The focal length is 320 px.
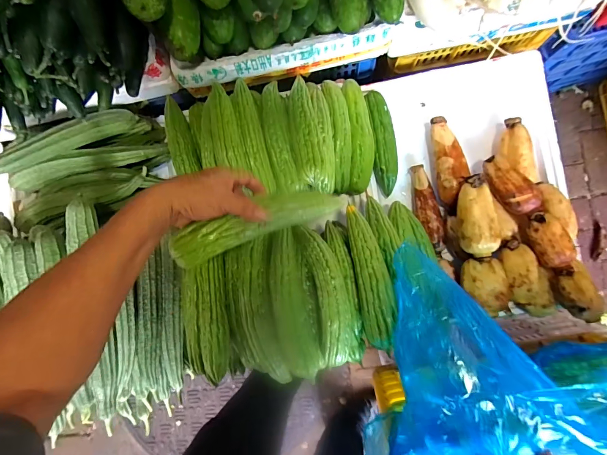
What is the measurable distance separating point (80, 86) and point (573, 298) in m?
0.986

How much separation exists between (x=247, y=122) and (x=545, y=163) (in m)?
0.677

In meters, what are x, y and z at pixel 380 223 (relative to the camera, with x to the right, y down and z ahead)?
(0.149, -0.008, 0.626)

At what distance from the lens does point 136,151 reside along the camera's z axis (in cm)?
73.6

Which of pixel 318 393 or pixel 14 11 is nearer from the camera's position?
pixel 14 11

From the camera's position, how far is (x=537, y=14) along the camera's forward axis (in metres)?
0.610

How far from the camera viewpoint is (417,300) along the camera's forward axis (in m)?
0.494

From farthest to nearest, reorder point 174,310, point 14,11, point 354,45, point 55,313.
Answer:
point 174,310, point 354,45, point 14,11, point 55,313

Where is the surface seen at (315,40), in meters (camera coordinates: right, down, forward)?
(0.023, -0.356, 0.616)

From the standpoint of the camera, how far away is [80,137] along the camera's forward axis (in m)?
0.706

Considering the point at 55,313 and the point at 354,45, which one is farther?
the point at 354,45

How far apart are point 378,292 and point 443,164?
36.4 centimetres

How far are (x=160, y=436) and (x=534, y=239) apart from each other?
1396 mm

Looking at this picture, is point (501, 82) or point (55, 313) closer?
point (55, 313)

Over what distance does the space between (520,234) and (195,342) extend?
703mm

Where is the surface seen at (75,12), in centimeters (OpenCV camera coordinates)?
(-31.0, -29.3, 43.9)

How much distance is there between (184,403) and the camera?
119.3 cm

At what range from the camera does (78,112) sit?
0.621 meters

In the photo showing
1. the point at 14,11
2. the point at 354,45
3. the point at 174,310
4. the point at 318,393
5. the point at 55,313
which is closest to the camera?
the point at 55,313

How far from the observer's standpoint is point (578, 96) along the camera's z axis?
108.4 centimetres

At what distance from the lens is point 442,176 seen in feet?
2.418

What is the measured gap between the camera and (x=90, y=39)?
17.57 inches

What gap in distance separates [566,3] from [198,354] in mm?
914
